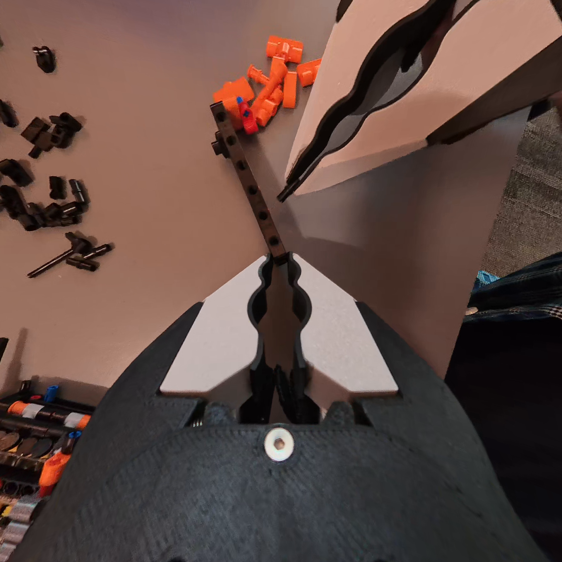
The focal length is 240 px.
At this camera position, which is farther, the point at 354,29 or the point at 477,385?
the point at 477,385

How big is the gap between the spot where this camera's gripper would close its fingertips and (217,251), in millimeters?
44

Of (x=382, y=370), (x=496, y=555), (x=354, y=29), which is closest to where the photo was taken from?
(x=496, y=555)

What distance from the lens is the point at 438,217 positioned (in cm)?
17.0

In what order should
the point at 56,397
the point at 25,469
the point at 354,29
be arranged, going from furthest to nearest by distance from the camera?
the point at 56,397
the point at 25,469
the point at 354,29

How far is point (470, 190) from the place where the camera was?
0.17 m

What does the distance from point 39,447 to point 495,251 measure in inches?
52.95

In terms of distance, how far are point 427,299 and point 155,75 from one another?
245 mm

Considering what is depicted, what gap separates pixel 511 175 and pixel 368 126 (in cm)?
135.6

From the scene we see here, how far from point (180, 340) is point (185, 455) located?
37 mm

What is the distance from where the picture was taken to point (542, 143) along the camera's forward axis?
1013 mm

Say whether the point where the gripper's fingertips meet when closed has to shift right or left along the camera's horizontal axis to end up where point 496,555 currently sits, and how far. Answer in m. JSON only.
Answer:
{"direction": "right", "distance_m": 0.033}

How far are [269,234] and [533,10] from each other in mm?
118

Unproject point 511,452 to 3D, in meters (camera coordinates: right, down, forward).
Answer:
(0.135, 0.100, 0.138)

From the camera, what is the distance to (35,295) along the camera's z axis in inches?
6.00

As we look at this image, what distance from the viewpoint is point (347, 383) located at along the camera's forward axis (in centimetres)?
6.5

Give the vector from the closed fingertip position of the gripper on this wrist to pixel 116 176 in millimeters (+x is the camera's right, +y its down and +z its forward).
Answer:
(-110, -55, 6)

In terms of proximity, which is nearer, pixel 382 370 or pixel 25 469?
pixel 382 370

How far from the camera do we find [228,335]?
0.261ft

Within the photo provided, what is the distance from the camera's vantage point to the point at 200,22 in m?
0.16

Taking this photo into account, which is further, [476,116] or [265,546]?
[476,116]

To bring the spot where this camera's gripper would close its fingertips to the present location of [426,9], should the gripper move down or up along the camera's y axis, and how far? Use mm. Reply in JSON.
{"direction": "up", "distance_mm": 78}

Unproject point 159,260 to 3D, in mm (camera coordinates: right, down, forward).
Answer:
(-81, -13, 158)

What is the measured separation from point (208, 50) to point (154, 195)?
10.8cm

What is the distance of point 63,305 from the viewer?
153mm

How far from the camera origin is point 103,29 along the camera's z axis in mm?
159

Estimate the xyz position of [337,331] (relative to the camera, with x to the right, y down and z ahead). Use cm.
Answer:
(2.0, 1.7, 8.1)
